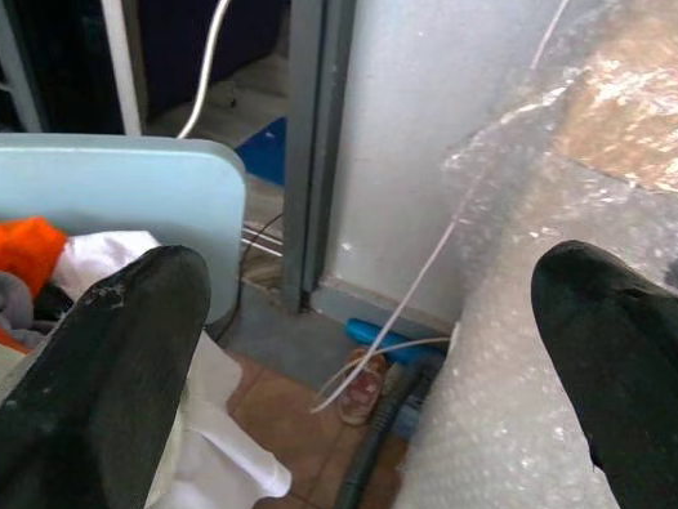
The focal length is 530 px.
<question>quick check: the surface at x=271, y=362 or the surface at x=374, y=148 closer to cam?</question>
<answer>The surface at x=374, y=148.</answer>
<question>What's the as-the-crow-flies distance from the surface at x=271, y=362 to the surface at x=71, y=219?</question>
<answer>About 0.690 metres.</answer>
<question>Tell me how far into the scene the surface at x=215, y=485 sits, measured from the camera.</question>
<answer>About 0.287 metres.</answer>
